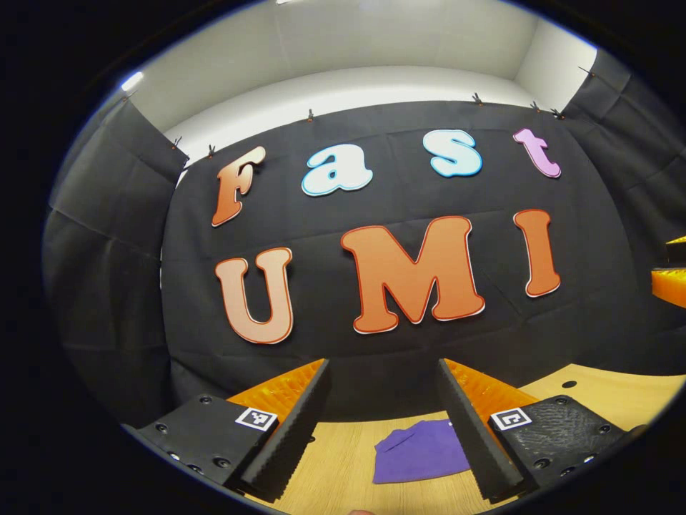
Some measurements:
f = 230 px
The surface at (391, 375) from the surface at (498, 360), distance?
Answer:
Close to 0.332 m.
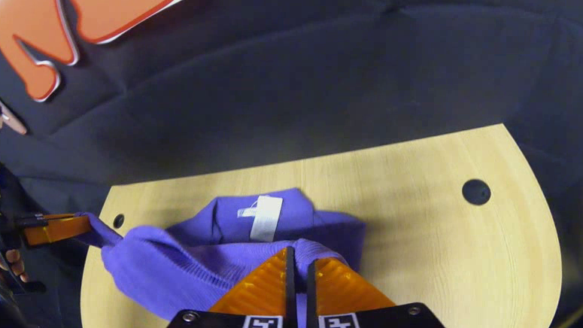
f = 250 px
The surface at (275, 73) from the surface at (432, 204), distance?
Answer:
Close to 0.318 m.
